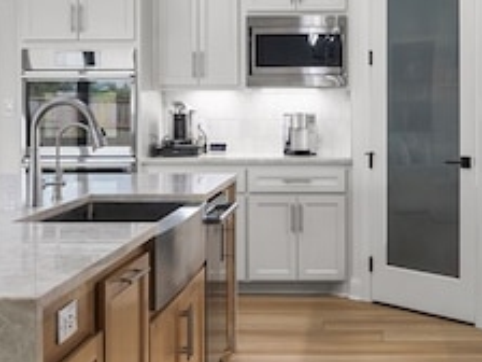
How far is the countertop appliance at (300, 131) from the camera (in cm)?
566.0
